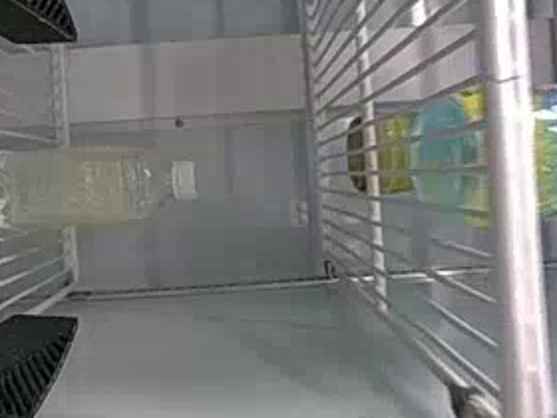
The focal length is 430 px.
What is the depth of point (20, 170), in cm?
32.0
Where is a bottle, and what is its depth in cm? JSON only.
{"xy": [70, 186], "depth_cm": 31.8}
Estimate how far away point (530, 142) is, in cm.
14.6
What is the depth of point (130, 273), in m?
0.492
